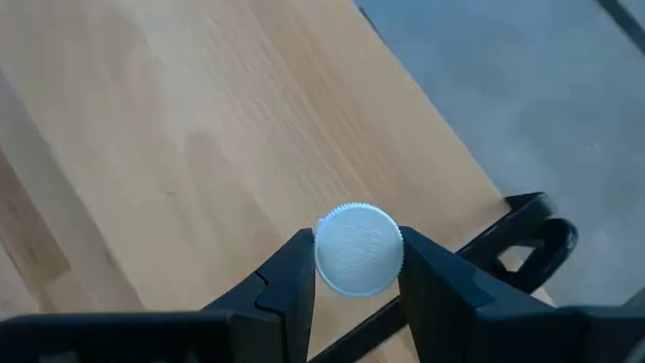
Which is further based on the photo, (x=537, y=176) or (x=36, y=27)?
(x=537, y=176)

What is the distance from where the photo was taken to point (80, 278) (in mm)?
322

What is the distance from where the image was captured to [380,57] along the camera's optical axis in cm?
19.9

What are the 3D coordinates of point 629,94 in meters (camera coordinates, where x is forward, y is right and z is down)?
(1.217, 1.138, -0.321)

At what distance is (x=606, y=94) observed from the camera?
47.80 inches

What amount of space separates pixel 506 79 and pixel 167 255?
1.346m

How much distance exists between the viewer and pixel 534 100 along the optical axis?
3.956ft

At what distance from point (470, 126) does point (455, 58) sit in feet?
0.848

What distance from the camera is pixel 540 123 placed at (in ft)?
3.918

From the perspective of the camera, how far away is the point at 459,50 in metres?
1.228

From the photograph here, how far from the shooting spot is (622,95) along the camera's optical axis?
1215mm

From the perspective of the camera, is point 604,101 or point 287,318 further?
point 604,101

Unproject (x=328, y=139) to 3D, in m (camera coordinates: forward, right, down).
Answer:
(0.191, 0.003, -0.024)

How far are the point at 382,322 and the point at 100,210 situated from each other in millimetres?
162

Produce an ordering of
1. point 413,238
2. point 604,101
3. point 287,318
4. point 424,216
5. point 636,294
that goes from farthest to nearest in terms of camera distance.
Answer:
point 604,101
point 636,294
point 424,216
point 413,238
point 287,318

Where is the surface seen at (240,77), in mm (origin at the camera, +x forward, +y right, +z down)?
(196, -48, -61)

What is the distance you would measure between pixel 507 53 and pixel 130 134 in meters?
1.382

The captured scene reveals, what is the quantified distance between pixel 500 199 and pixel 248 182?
0.142 metres

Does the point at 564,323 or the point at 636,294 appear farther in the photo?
the point at 636,294

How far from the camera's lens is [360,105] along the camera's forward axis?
0.194 meters

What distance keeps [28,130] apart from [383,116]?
0.368 metres

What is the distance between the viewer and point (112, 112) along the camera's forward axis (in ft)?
0.636

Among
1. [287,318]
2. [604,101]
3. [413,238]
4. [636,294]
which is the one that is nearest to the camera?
[287,318]
